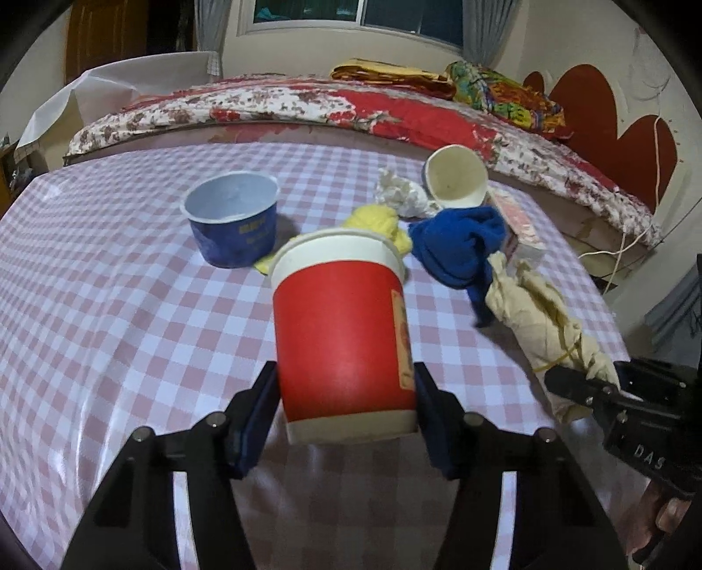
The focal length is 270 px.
Say the depth of the red paper cup at (x=340, y=333).
3.6 in

Say the depth of the spot at (x=300, y=244).
4.3 in

Say the depth of the spot at (x=180, y=148).
15.1 in

Say the depth of the spot at (x=395, y=231).
6.6 in

Say the depth of the spot at (x=497, y=336).
7.1 in

Say the depth of the spot at (x=363, y=379).
3.3 in

